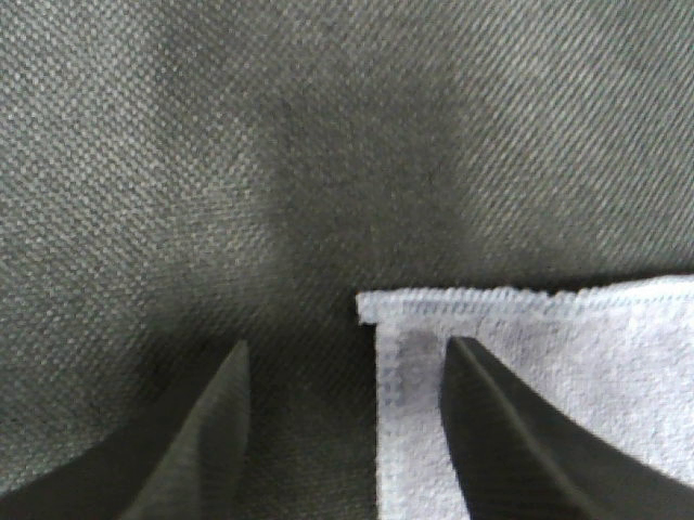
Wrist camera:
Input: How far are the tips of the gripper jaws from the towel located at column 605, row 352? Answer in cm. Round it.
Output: Roughly 6 cm.
